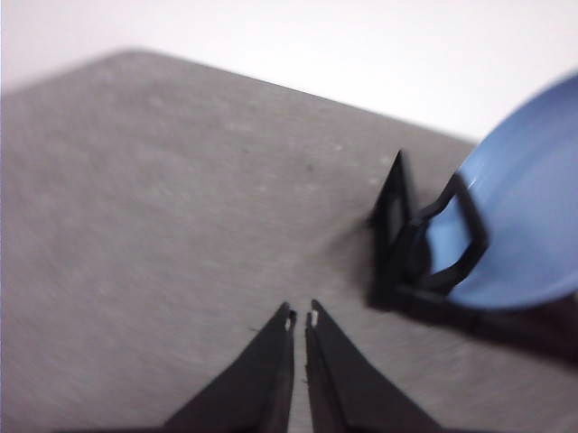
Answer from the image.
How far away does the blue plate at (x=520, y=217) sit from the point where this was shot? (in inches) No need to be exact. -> 13
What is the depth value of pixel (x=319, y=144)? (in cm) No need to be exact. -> 53
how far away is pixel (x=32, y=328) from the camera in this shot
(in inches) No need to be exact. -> 9
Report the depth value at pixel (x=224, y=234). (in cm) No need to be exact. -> 33
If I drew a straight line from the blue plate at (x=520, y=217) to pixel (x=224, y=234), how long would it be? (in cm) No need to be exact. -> 23
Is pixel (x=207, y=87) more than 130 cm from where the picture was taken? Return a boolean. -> false
